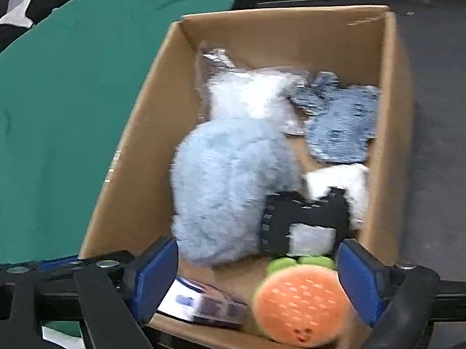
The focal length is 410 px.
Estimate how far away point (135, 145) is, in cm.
25.0
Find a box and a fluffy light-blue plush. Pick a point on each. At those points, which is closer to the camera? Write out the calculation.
Box: at (356, 42), depth: about 25.6 cm
Fluffy light-blue plush: at (228, 164), depth: about 22.9 cm
Depths: 22.9 < 25.6
Closer to the camera: fluffy light-blue plush
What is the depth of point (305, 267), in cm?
22.6
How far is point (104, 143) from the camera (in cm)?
40.6
